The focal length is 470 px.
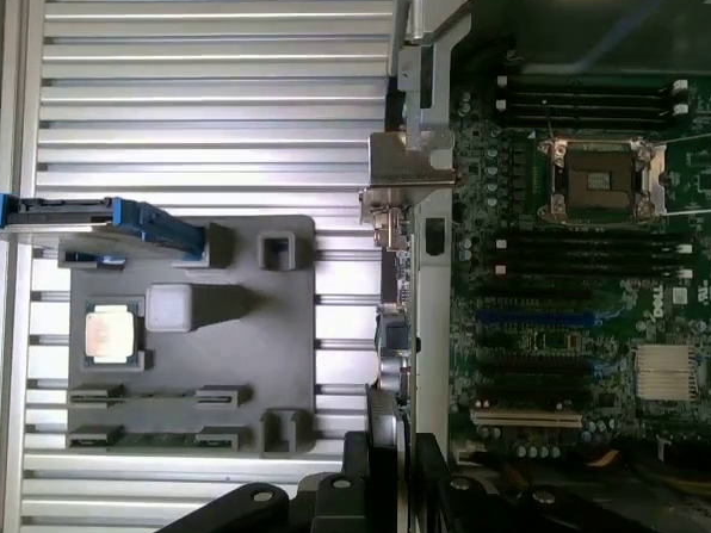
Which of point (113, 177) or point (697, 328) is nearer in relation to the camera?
point (697, 328)

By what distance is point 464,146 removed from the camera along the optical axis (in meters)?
0.40

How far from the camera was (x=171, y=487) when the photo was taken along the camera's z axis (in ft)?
1.35

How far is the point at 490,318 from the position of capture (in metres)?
0.39

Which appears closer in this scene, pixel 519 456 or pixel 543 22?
pixel 543 22

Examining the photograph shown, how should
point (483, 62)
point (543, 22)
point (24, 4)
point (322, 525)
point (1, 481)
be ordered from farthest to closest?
point (24, 4) > point (1, 481) > point (483, 62) > point (543, 22) > point (322, 525)

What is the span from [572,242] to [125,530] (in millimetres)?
462

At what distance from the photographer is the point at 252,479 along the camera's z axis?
409mm

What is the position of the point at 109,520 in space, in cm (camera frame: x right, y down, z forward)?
(-21.9, 22.6, 41.2)

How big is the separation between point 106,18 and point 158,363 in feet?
1.08

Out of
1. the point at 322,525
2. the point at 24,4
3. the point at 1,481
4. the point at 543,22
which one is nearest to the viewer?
the point at 322,525

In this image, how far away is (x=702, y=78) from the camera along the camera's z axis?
398 mm

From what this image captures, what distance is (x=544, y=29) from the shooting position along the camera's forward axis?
342 millimetres

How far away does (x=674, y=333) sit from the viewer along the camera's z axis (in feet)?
1.27

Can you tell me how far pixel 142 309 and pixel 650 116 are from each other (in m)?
0.47

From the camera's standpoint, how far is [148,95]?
435mm

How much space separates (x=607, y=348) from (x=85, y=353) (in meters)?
0.45

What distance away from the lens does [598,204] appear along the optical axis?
394 mm

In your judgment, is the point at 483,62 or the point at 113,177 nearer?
the point at 483,62

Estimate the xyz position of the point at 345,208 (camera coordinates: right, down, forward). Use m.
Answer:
(-0.009, -0.053, 0.425)

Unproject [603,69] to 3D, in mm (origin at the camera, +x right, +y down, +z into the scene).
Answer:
(209, -166, 394)

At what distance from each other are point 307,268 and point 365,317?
0.07 metres

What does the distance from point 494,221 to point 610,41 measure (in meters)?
0.16
